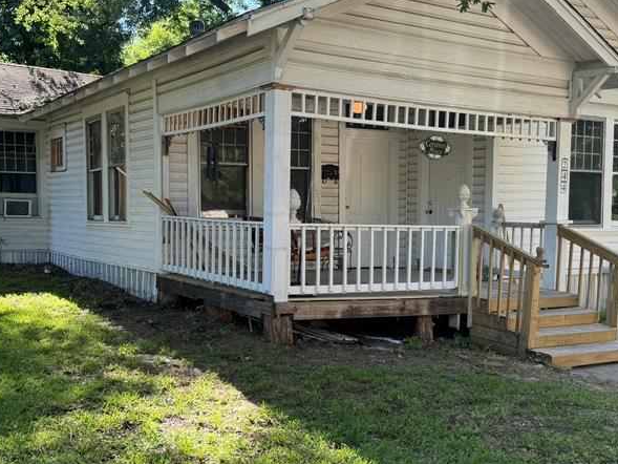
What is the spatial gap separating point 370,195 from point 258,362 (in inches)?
189

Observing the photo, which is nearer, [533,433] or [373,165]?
[533,433]

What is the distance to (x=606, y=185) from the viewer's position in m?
10.8

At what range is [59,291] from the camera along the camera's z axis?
424 inches

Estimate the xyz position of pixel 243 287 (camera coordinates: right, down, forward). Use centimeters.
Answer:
(-73, 62, 765)

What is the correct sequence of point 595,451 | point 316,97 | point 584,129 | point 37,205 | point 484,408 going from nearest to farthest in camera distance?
point 595,451 → point 484,408 → point 316,97 → point 584,129 → point 37,205

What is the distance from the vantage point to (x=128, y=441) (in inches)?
171

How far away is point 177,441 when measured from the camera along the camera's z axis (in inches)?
173

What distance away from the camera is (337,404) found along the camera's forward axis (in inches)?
210

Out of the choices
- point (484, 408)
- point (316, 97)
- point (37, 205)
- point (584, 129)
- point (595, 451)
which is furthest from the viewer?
point (37, 205)

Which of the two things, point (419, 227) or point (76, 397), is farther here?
point (419, 227)

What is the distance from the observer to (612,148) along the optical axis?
10780 millimetres

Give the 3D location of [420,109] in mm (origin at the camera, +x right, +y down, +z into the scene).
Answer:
(1261, -1384, 7959)

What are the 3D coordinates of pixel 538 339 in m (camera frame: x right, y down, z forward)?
(2.49, 1.17, 7.50)

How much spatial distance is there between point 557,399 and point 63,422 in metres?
3.90

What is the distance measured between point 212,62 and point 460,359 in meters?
4.39

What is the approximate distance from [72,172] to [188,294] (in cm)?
502

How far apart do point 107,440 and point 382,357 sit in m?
3.42

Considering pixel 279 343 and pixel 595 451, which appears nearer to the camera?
pixel 595 451

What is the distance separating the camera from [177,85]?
8902mm

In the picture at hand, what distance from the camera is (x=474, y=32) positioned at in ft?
27.0

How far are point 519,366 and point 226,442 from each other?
3718 millimetres

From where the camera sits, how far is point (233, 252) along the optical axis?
803 centimetres
